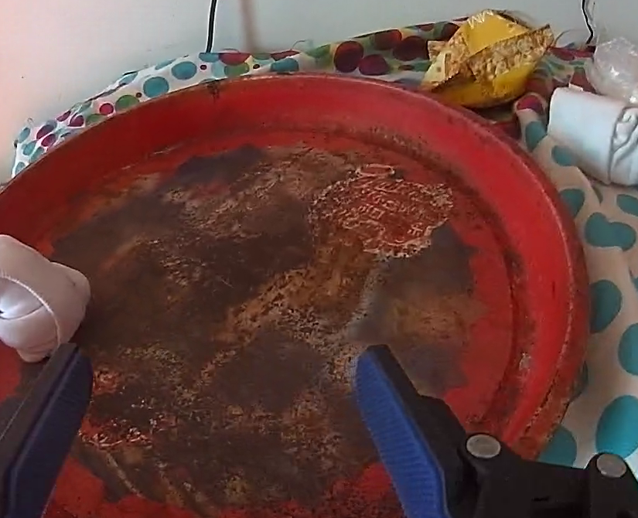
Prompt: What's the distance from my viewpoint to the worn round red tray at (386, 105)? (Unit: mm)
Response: I'd say 300 millimeters.

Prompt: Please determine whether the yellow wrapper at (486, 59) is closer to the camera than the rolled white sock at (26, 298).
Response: No.

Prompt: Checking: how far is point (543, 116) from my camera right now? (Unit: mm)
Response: It's about 297 millimeters away.

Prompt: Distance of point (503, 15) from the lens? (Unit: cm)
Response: I'd estimate 40.8 centimeters.

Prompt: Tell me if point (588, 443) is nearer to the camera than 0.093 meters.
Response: No.

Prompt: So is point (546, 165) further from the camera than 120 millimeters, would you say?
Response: Yes.

